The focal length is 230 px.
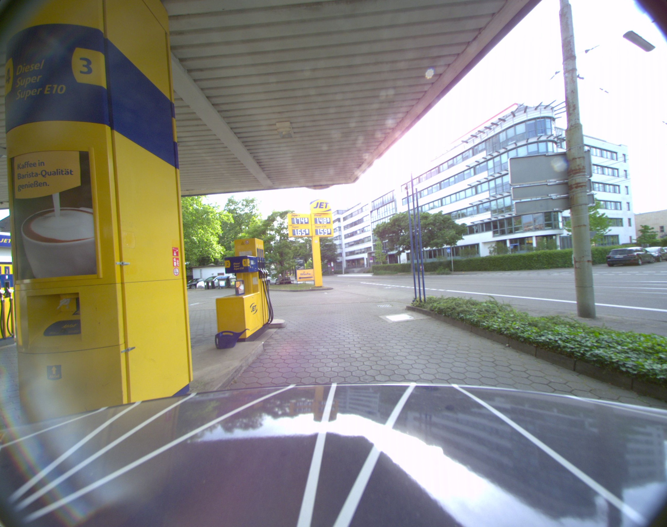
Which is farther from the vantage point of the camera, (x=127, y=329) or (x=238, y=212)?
(x=238, y=212)

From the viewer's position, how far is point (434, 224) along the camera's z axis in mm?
30817

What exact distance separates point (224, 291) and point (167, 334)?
23.0 m

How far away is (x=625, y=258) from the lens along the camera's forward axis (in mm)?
20592

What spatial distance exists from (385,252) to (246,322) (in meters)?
56.2

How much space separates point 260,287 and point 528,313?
8266 millimetres

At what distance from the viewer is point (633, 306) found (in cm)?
764

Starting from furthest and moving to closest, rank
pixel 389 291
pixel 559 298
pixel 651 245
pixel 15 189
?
pixel 651 245 → pixel 389 291 → pixel 559 298 → pixel 15 189

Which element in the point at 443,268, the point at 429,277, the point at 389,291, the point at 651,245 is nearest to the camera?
the point at 389,291

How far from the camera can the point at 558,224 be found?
3095 centimetres

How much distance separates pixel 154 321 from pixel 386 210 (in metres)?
60.4

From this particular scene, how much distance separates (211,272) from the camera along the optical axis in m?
36.3

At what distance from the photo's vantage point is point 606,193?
41980 millimetres

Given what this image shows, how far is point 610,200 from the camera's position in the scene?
42.5m

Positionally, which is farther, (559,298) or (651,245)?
(651,245)

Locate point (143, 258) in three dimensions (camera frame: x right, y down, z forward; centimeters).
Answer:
(-186, -8, 227)

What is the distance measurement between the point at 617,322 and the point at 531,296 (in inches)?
192

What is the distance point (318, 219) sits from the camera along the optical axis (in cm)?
2097

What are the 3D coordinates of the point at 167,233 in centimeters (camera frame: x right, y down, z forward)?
(-187, -36, 263)

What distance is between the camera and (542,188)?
633 centimetres

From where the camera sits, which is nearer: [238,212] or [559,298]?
[559,298]

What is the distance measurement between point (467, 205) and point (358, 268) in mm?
33720

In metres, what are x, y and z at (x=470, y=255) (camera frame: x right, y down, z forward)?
(21.59, -1.62, 37.18)
